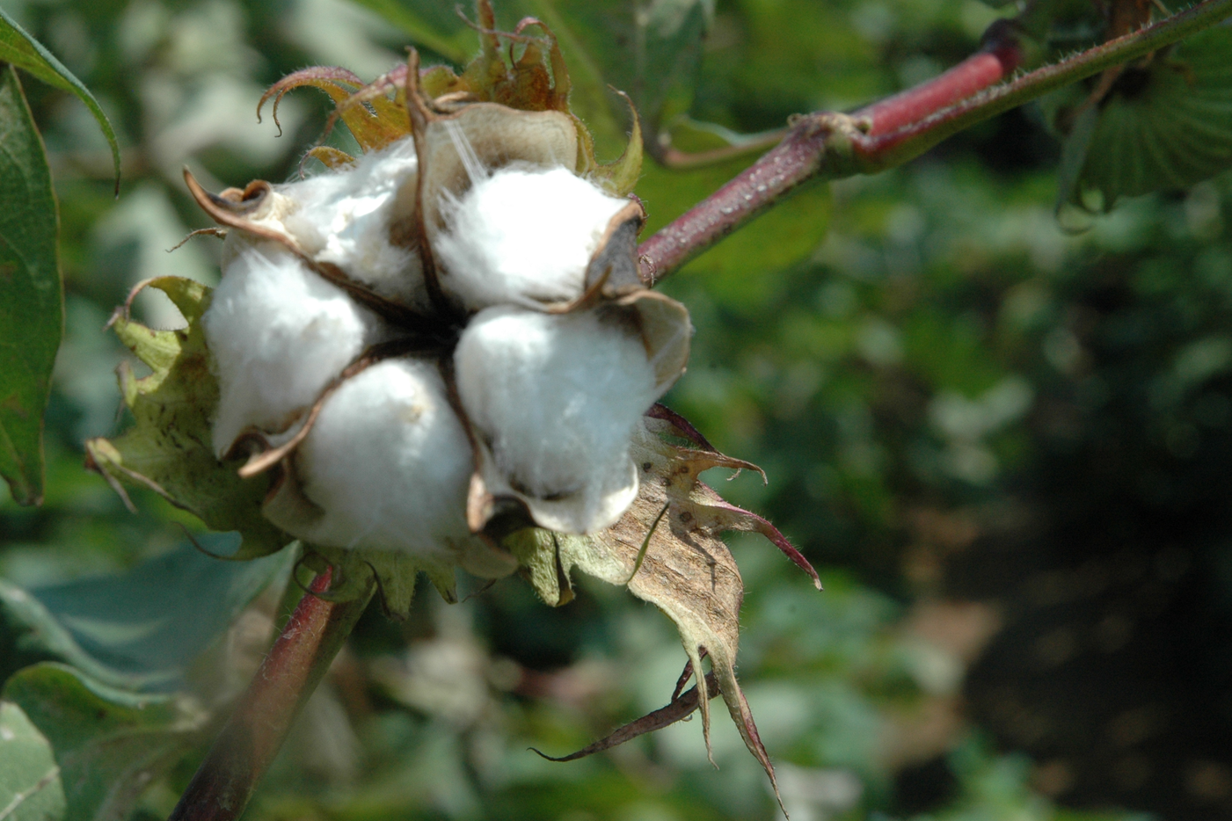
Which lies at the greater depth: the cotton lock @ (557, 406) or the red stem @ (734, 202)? The red stem.
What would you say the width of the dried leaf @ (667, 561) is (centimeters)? 3 cm.
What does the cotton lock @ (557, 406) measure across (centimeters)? 3 cm.
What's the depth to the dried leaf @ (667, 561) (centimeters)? 22 cm.
